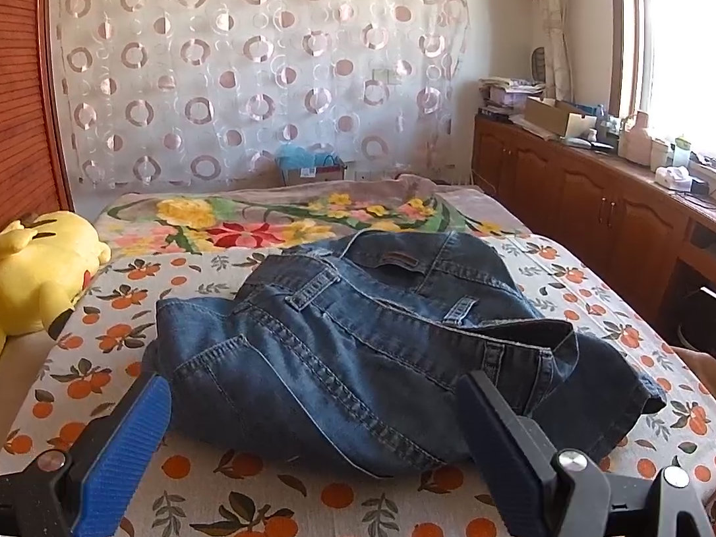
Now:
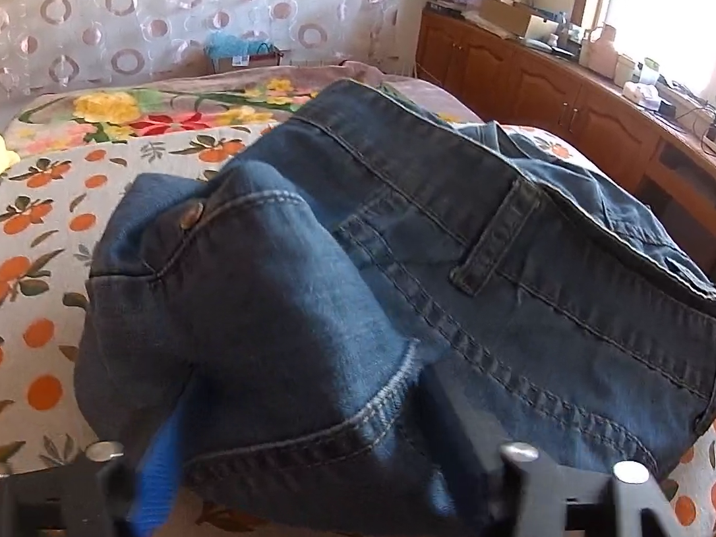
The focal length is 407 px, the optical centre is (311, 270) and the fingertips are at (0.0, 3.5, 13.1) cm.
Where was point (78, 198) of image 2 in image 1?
[165, 291]
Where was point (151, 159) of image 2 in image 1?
[218, 269]
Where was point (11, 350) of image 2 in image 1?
[116, 376]
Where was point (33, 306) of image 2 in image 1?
[133, 353]
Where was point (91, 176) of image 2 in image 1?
[175, 277]
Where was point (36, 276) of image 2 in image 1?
[136, 337]
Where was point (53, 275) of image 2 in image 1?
[147, 337]
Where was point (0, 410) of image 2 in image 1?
[105, 407]
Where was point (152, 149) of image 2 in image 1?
[220, 261]
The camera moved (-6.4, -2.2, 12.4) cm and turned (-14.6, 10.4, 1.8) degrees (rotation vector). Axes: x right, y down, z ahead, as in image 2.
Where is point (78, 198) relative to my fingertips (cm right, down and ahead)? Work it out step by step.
In image 1: (165, 291)
Lens distortion: too large to triangulate
Depth ≈ 25.2 cm
Right of the camera ≈ -16.6 cm
Down from the camera ≈ -5.1 cm
From the fingertips = (right, down, depth) - fingertips = (-16.6, -5.1, 25.2) - (0.0, 3.5, 13.1) = (-16.6, -8.6, 12.1) cm
Between the fingers? no
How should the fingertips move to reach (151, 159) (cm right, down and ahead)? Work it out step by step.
In image 1: (218, 269)
Lens distortion: too large to triangulate
Depth ≈ 29.7 cm
Right of the camera ≈ -12.7 cm
Down from the camera ≈ -8.8 cm
From the fingertips = (right, down, depth) - fingertips = (-12.7, -8.8, 29.7) - (0.0, 3.5, 13.1) = (-12.7, -12.3, 16.6) cm
Between the fingers? no
